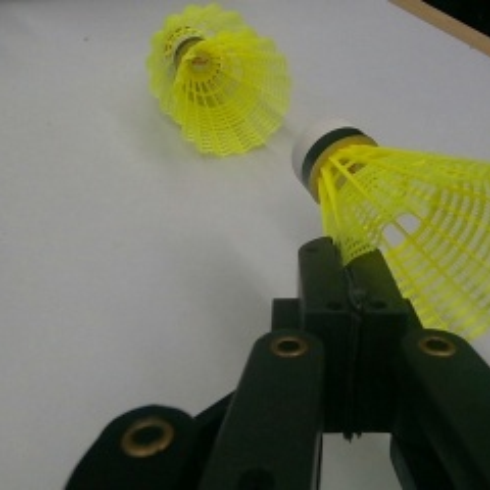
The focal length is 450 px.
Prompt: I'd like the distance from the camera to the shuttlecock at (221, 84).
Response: Approx. 261 millimetres

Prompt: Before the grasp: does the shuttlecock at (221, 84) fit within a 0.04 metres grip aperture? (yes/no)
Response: No

